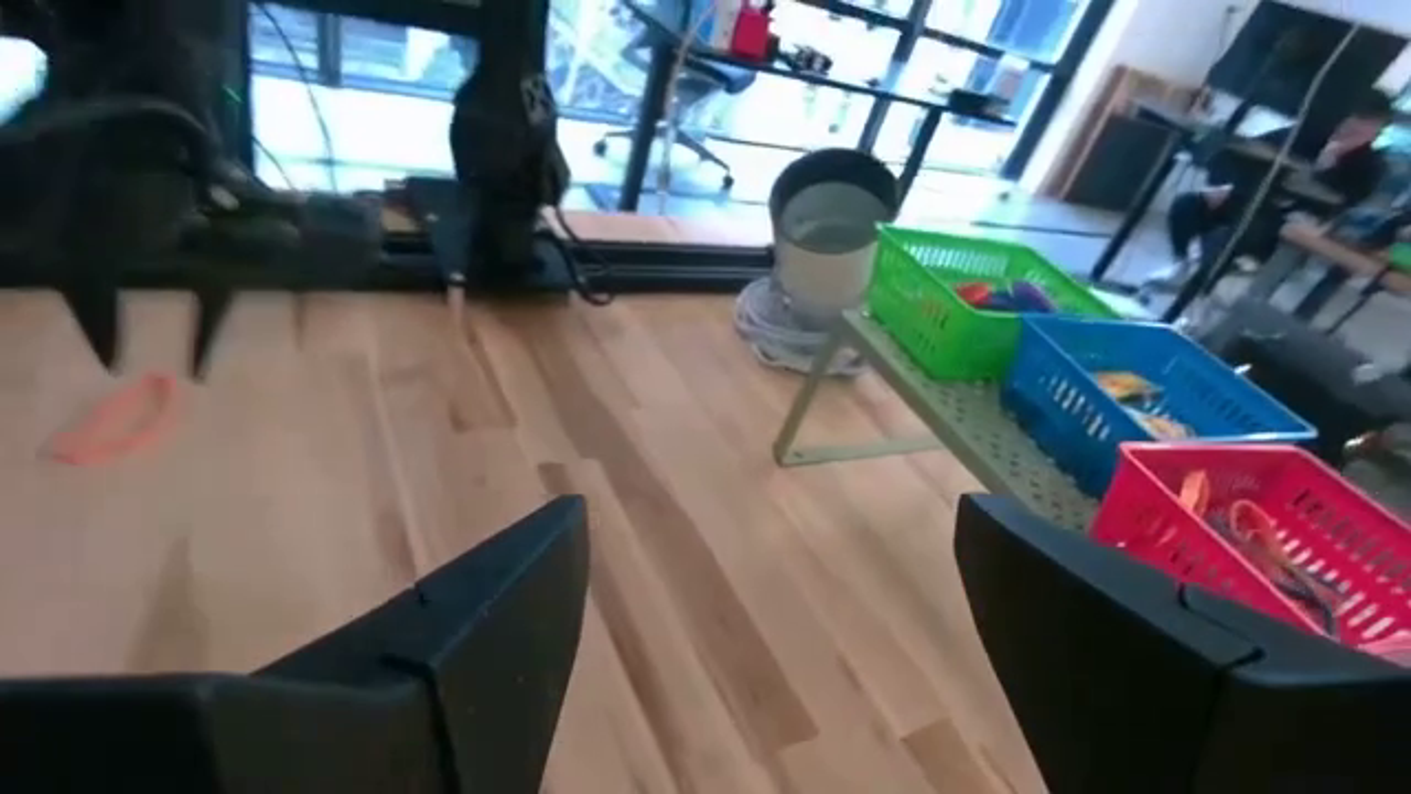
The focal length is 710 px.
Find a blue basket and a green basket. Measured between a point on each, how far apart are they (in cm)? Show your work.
Blue basket: at (1074, 420), depth ≈ 39.1 cm
Green basket: at (957, 338), depth ≈ 42.3 cm
Gap across the image ≈ 7.2 cm
Depth gap = 42.3 − 39.1 = 3.2 cm
Distance = √(gap across the image² + depth gap²) = √(7.2² + 3.2²) = 7.9 cm
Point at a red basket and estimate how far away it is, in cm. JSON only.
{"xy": [1345, 539], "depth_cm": 35.9}
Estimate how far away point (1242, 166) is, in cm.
313.7
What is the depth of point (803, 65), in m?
2.597
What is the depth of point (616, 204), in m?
2.981
